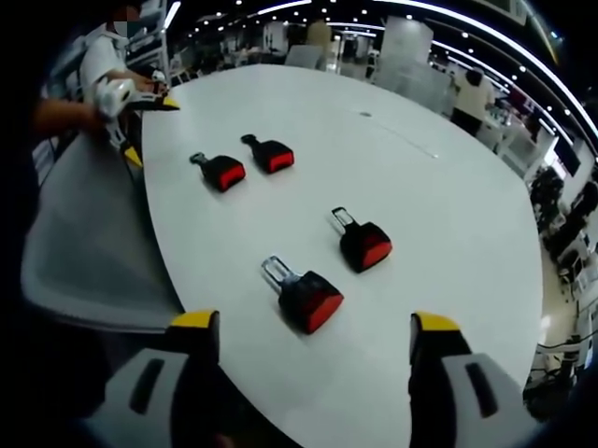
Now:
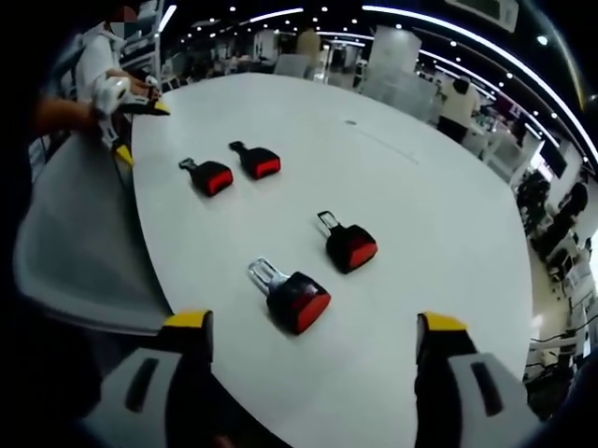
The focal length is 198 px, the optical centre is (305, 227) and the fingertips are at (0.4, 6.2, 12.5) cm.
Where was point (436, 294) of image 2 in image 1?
[447, 295]
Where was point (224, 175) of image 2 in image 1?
[236, 169]
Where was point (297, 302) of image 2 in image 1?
[309, 301]
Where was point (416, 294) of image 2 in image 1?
[427, 294]
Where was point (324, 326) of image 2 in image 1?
[336, 326]
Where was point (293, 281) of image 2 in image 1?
[306, 280]
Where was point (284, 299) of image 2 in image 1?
[296, 298]
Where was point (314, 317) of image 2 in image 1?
[326, 317]
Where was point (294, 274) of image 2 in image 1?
[307, 273]
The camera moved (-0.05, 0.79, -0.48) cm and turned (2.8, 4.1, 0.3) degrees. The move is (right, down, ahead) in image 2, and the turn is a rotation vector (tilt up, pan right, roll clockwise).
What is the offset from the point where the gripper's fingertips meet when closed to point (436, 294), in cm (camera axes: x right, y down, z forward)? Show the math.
In image 1: (447, 295)
Lens distortion: too large to triangulate
Depth by eye ≈ 21.1 cm
Right of the camera ≈ 17.5 cm
Down from the camera ≈ 8.9 cm
Offset = (right, down, depth) - fingertips = (17.5, 8.9, 21.1) - (0.4, 6.2, 12.5) = (17.1, 2.7, 8.6) cm
Is that point where the fingertips would close? no
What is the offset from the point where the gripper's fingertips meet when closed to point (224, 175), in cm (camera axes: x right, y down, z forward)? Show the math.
In image 1: (236, 169)
Lens distortion: small
Corrected for the turn = (236, 169) rotated by (-2.8, -4.1, -0.3) degrees = (220, 178)
Disparity in x = 220 - 224 = -4 px, too small to triangulate
Depth by eye ≈ 27.2 cm
Right of the camera ≈ -12.2 cm
Down from the camera ≈ -8.0 cm
Offset = (right, down, depth) - fingertips = (-12.2, -8.0, 27.2) - (0.4, 6.2, 12.5) = (-12.6, -14.2, 14.7) cm
Is that point where the fingertips would close? no
